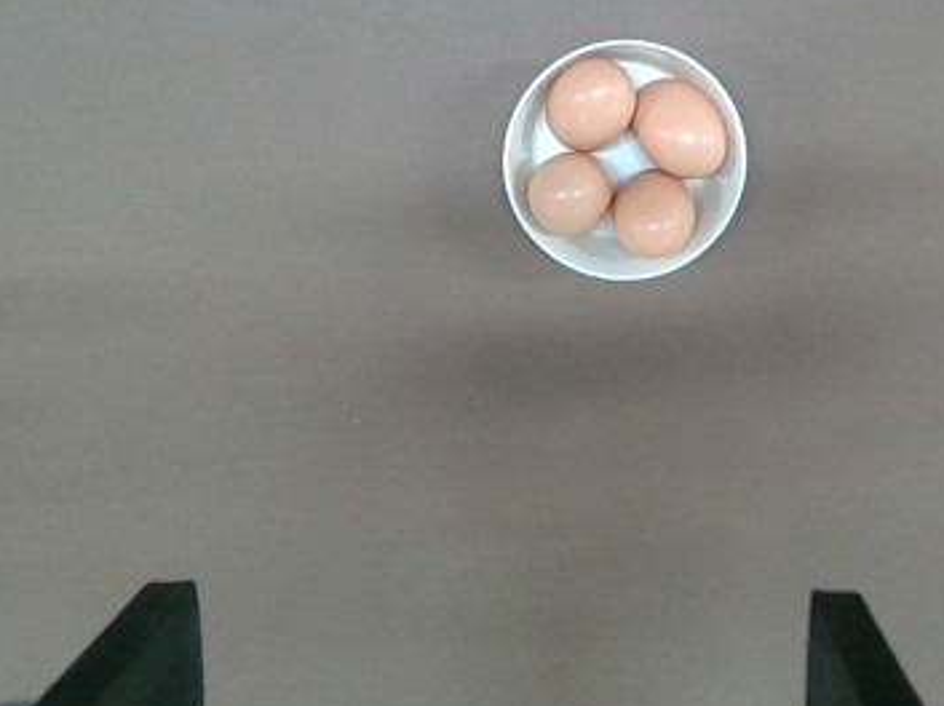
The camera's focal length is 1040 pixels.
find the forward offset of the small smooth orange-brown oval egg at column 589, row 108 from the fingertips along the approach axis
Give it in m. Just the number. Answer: 0.347
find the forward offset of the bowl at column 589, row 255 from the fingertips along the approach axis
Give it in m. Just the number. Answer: 0.362
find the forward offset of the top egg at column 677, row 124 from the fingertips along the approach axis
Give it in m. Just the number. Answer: 0.350
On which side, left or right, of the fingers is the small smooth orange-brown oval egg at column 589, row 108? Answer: right
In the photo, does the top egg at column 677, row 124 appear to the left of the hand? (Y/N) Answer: N.
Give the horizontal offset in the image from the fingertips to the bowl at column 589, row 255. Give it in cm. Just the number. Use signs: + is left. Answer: -1.8
